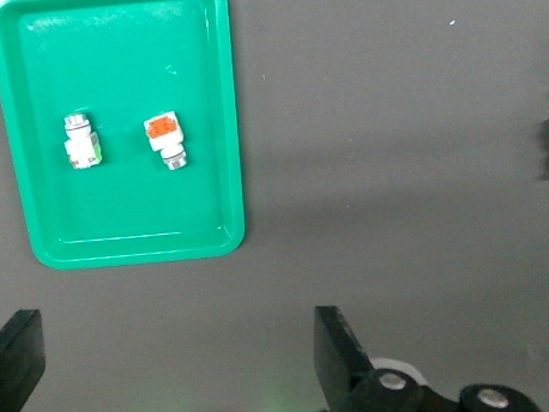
How far sideways must you move the gripper to be aligned with the green tray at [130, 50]? Use millimetres.
82mm left
What advance is still needed to bring the fingertips level with the green tray? Use millimetres.
387mm
